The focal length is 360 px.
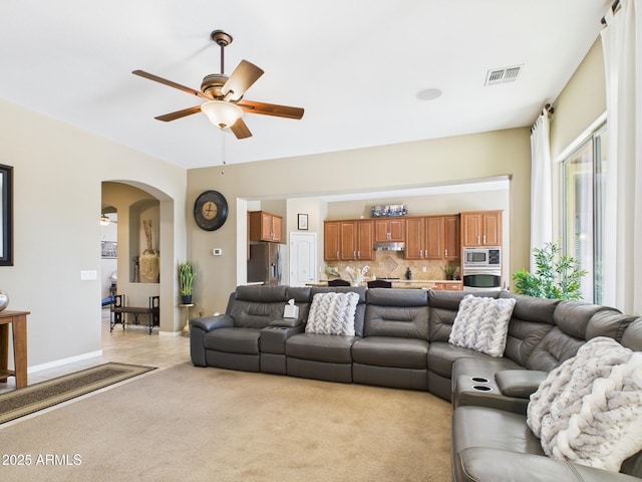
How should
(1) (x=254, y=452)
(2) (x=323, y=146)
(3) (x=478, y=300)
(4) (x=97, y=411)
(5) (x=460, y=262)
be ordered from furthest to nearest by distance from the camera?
(5) (x=460, y=262)
(2) (x=323, y=146)
(3) (x=478, y=300)
(4) (x=97, y=411)
(1) (x=254, y=452)

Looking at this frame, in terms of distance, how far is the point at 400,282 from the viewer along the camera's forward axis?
7527 mm

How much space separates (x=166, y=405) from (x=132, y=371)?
4.11ft

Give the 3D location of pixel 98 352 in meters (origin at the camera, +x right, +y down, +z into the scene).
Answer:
(-2.93, 1.47, 4.71)

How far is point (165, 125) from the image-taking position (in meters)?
4.38

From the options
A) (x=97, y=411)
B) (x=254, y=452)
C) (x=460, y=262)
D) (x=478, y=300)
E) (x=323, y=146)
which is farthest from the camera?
(x=460, y=262)

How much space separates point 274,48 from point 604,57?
7.69ft

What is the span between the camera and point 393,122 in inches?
171

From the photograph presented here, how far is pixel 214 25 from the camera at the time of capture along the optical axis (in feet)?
8.34

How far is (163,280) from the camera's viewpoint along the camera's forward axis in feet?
20.2

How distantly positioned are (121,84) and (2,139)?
1.55 m

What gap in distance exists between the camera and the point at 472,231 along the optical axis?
25.4 feet

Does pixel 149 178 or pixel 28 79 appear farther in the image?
pixel 149 178

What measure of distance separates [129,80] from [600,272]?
4493 millimetres

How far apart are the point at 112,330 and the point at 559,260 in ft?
23.2

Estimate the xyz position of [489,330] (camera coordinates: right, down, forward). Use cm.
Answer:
(149, 80, 317)

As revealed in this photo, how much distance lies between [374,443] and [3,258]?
4024mm

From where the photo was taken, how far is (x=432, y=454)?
2.25m

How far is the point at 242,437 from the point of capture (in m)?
2.48

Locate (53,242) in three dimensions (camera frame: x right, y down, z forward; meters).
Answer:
(-3.14, 0.02, 4.20)

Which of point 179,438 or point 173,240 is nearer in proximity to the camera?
point 179,438

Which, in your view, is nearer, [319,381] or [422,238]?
[319,381]

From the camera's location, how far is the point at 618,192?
211 centimetres
